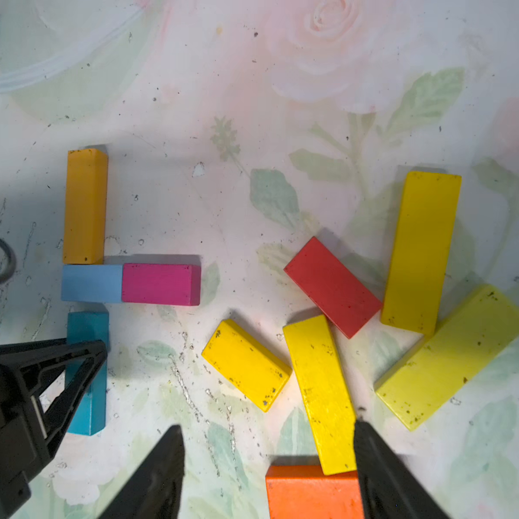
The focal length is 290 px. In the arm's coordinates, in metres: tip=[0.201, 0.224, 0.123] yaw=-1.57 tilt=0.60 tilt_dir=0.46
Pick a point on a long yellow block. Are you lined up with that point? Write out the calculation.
Long yellow block: at (321, 391)
Where the gripper would land if lowered straight down: (304, 360)
Gap right in the image ≈ 0.011 m
Gap up in the image ≈ -0.018 m
Image right, in the arm's axes = (cos(yaw), sin(yaw)) = (cos(-1.57), sin(-1.57)) = (0.001, -1.000)
Image up, in the arm's axes = (-sin(yaw), cos(yaw)) = (1.000, 0.001)
Move = gap right * image right + gap up * image up = 0.011 * (0.001, -1.000) + (-0.018) * (1.000, 0.001) = (-0.018, -0.011) m
New position = tip + move = (0.201, 0.224) + (-0.018, -0.011) = (0.183, 0.213) m
Length of the move = sqrt((-0.018)^2 + (-0.011)^2) = 0.021 m
Lined up (within 0.02 m)? 0.021 >= 0.02, so no
